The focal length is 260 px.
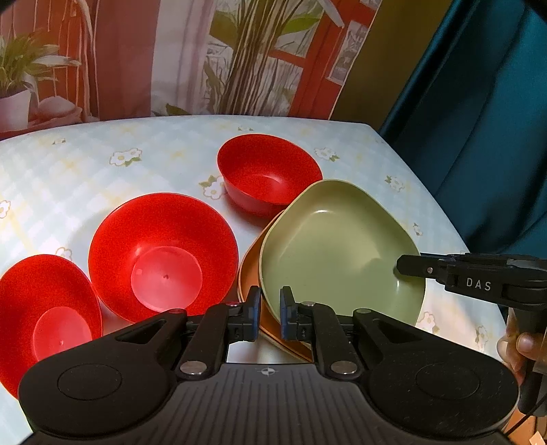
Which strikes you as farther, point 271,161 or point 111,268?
point 271,161

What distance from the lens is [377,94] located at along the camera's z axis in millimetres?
515

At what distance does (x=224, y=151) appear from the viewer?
263 mm

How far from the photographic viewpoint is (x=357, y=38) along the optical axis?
364 mm

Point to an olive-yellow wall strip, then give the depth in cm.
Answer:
[390,58], 42.9 cm

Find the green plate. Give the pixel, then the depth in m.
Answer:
(337, 252), 0.203 m

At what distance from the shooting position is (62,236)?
0.631ft

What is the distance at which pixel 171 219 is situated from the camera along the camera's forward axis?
201 millimetres

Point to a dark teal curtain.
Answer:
(485, 120)

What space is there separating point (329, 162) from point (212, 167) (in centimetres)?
17.9

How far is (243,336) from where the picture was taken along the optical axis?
0.321 feet

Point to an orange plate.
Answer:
(251, 270)

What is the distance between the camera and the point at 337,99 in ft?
1.568

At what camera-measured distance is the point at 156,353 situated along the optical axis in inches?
2.51

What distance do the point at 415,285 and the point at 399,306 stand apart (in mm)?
24

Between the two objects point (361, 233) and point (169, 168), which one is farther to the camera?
point (169, 168)

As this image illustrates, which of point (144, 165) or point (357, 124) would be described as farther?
point (357, 124)

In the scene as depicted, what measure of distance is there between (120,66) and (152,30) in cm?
8.1

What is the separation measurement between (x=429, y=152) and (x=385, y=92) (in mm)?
191

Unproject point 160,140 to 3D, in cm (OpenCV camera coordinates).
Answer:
(-14.6, -12.3, 30.6)

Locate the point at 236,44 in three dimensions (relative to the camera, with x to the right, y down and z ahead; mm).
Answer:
(-55, -307, 336)
